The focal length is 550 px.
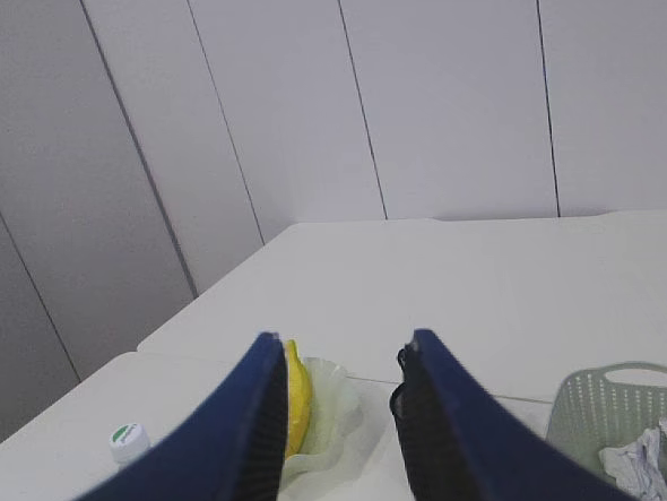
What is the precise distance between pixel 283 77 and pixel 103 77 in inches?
23.97

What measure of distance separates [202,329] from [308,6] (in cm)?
73.5

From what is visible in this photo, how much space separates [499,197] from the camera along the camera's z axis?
1.23 m

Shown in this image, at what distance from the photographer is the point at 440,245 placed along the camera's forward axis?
1178mm

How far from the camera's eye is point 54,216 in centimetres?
152.3

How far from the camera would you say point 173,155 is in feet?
5.43

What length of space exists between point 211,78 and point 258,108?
0.15m

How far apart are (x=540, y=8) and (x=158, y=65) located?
1.00 meters

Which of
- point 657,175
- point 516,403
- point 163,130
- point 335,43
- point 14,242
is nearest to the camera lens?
point 516,403

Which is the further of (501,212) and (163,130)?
(163,130)

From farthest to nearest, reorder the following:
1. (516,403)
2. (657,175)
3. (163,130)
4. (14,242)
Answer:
(163,130) → (14,242) → (657,175) → (516,403)

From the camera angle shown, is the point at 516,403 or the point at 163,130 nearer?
the point at 516,403

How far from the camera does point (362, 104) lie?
1.28 meters

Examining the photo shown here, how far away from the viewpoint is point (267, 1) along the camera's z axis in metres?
1.27

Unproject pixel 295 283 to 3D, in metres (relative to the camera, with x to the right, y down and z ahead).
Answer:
(-0.080, 0.069, 1.173)

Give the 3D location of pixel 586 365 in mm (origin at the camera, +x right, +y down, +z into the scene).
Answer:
(329, 150, 725)

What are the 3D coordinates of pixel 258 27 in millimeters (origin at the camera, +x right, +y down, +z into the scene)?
(-179, -531, 1313)

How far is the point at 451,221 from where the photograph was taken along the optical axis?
1.30 metres

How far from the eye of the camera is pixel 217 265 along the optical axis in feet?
5.88

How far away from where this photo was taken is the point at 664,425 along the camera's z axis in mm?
545

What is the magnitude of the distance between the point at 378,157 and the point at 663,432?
2.971ft

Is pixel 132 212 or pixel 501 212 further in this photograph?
pixel 132 212

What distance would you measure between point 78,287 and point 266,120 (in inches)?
28.05
